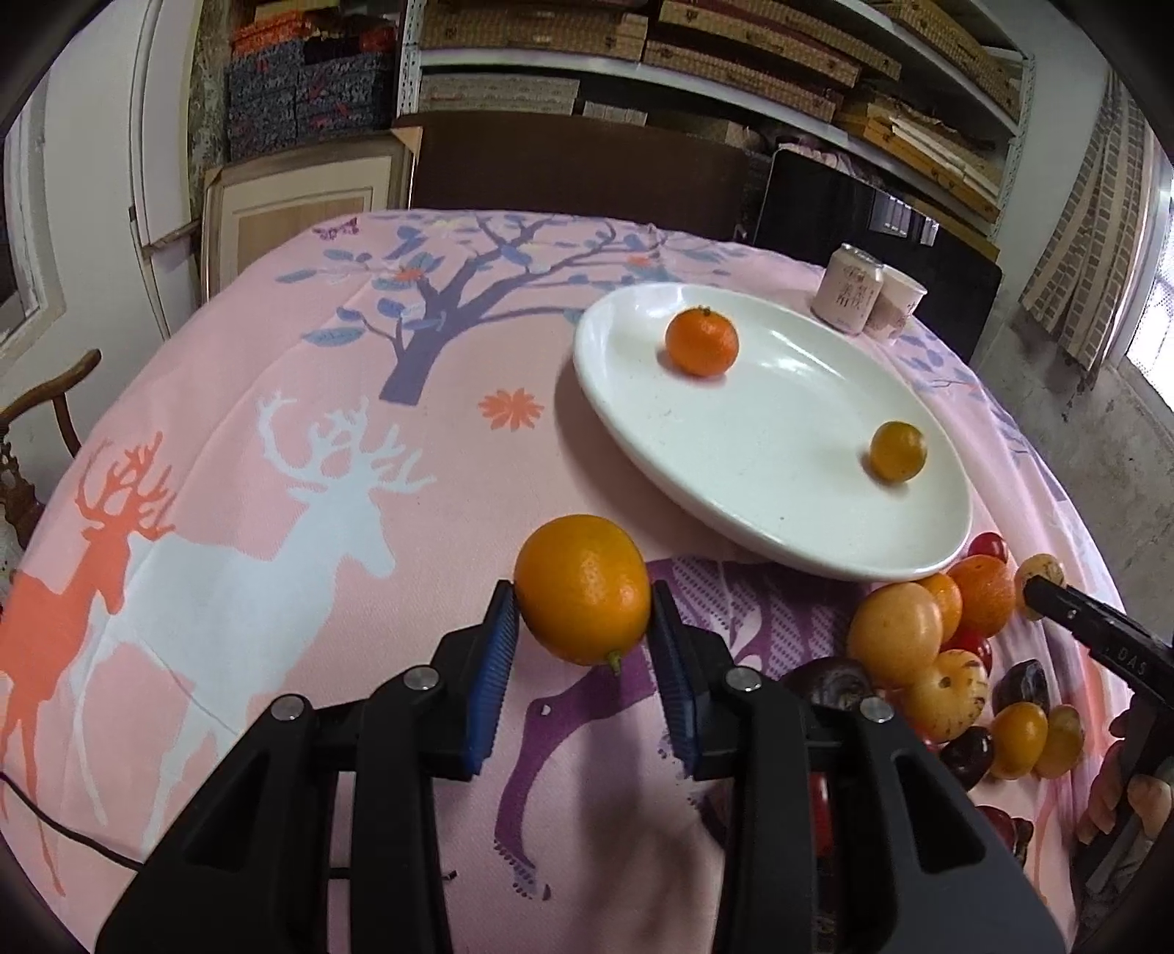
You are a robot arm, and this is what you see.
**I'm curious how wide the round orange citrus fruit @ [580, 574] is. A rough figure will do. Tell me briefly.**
The round orange citrus fruit @ [580, 574]: about 35 mm.

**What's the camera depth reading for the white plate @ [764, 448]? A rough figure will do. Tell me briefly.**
231 mm.

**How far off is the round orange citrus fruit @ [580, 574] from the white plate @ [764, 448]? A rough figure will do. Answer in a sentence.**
They're about 166 mm apart.

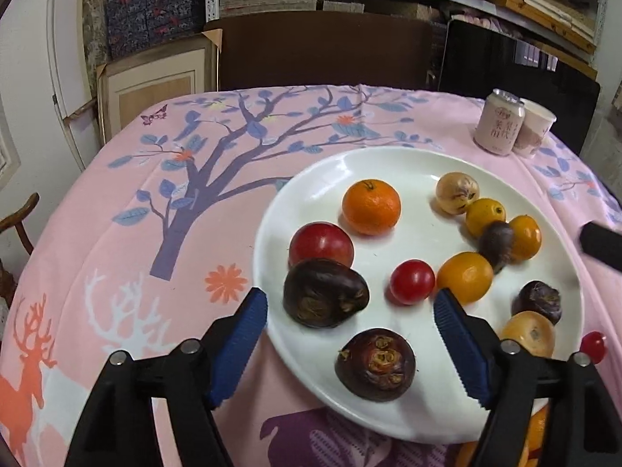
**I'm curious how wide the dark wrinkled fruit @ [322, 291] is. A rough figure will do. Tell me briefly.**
The dark wrinkled fruit @ [322, 291]: about 46 mm.

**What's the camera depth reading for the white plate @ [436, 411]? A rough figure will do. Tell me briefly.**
120 mm.

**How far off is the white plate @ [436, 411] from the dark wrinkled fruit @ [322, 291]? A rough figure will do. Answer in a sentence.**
They're about 95 mm apart.

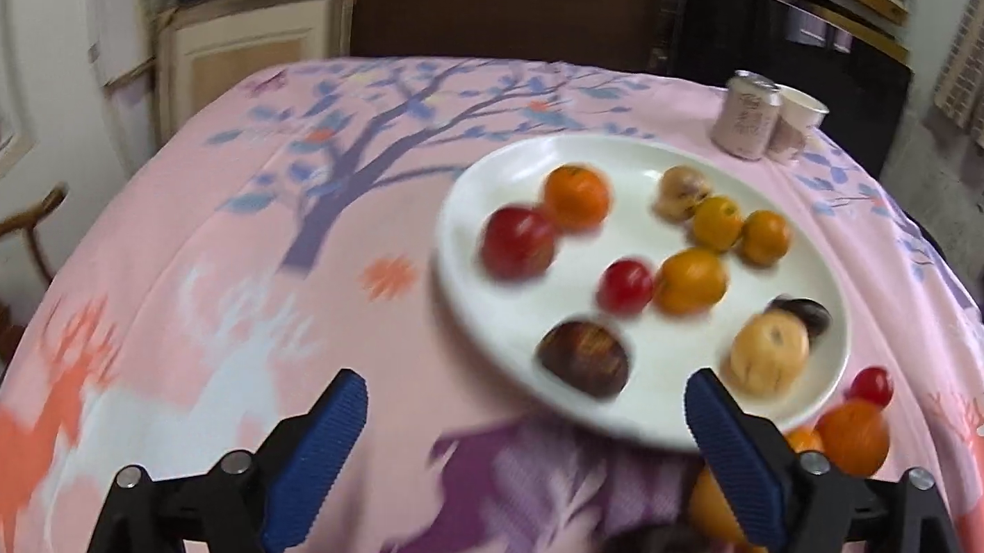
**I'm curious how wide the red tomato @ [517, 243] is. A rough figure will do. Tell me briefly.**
The red tomato @ [517, 243]: about 39 mm.

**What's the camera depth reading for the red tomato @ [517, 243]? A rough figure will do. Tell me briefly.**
216 mm.

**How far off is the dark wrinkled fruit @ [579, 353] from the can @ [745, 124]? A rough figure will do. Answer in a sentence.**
They're about 365 mm apart.

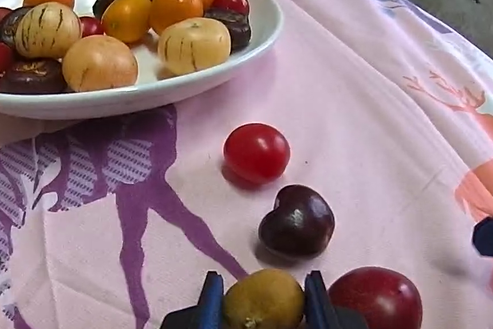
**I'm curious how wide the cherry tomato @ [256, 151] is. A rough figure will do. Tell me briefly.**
The cherry tomato @ [256, 151]: about 30 mm.

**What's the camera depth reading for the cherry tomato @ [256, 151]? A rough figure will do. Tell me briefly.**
159 mm.

